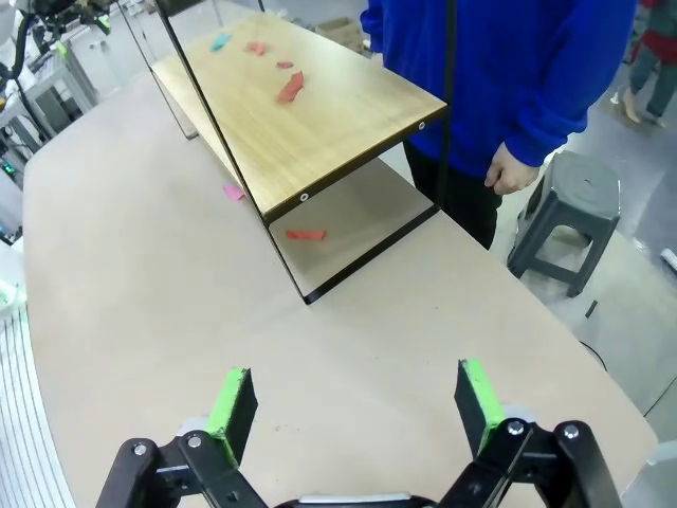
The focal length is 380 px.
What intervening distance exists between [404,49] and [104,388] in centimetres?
67.0

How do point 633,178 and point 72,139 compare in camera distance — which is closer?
point 72,139

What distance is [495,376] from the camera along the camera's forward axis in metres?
0.353

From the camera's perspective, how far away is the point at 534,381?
343 mm

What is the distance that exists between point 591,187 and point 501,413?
113.0 centimetres

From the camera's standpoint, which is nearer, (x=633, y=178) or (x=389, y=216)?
(x=389, y=216)

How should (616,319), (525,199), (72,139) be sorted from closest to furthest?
(72,139)
(616,319)
(525,199)

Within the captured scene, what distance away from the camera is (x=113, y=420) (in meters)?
0.378

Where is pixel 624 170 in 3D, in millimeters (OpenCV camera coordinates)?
(1421, -460, 1483)

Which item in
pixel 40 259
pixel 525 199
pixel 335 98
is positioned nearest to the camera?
pixel 335 98

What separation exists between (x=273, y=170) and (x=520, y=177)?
1.456ft

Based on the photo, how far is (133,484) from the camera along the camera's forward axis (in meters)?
0.075

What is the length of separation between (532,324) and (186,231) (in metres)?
0.458

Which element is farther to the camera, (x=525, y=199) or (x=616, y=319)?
(x=525, y=199)

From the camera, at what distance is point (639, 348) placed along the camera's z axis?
108.1cm

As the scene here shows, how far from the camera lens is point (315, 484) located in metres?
0.326

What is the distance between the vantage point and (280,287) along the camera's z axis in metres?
0.441

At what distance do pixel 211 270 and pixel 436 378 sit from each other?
0.985ft

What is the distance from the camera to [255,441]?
35.4 centimetres

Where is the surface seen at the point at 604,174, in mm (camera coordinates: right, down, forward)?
(829, -279, 968)

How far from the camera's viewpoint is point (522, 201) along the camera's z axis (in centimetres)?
143.7

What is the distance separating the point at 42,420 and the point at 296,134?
70.5 centimetres

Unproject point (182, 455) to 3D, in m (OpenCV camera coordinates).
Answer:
(-0.044, 0.054, 0.091)
